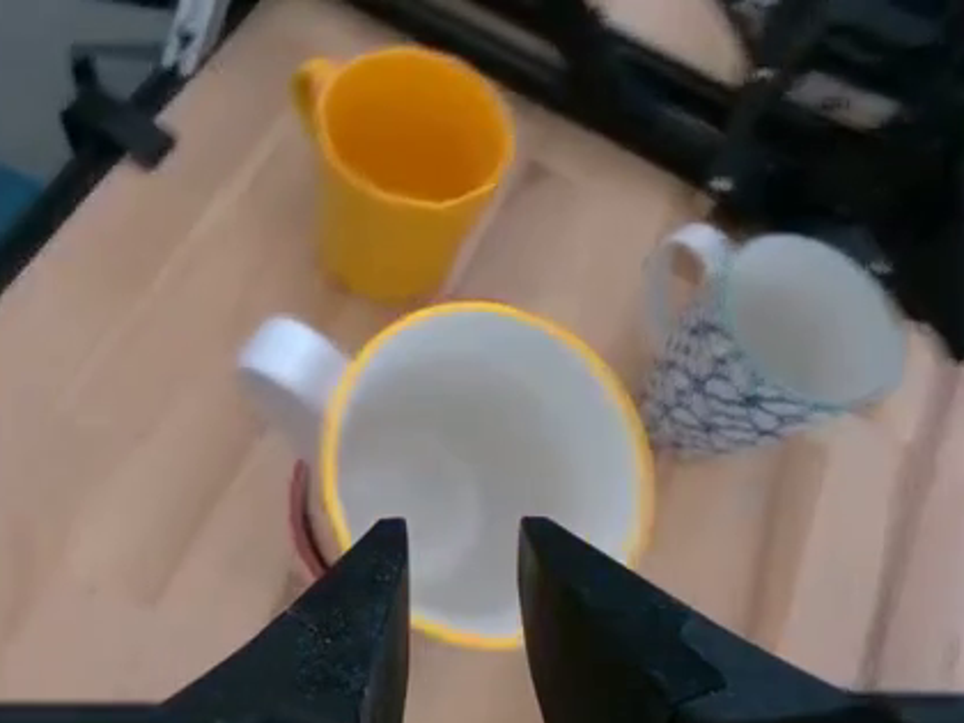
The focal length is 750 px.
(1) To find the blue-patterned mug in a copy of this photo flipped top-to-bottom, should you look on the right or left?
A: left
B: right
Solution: B
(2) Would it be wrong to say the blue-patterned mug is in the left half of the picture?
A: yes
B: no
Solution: A
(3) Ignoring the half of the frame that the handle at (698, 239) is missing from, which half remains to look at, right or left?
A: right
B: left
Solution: A
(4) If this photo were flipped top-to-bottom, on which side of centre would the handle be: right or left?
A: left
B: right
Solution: B
